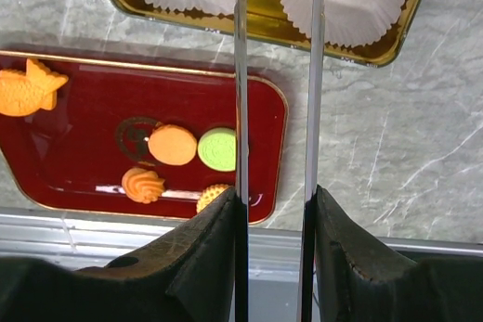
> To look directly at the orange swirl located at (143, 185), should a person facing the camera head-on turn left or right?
right
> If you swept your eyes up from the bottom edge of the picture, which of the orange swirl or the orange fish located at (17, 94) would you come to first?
the orange swirl
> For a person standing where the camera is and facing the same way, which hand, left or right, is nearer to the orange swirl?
left
